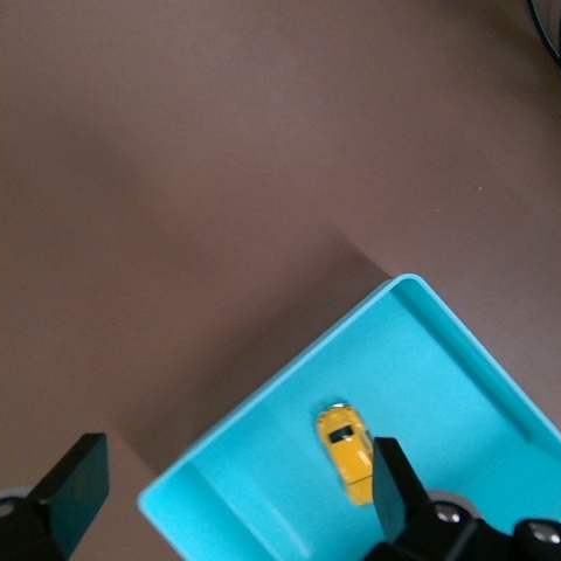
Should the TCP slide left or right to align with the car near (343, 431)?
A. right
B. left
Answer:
A
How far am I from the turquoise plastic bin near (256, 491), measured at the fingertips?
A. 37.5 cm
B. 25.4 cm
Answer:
A
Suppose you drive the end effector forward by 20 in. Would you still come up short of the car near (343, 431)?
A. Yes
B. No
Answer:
B
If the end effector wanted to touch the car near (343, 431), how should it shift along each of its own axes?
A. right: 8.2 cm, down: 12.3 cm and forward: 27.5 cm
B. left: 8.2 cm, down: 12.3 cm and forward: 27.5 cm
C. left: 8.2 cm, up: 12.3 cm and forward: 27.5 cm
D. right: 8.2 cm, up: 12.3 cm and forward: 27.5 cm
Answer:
A
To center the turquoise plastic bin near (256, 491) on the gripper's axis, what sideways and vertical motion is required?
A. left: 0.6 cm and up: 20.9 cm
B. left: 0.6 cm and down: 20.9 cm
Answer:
B
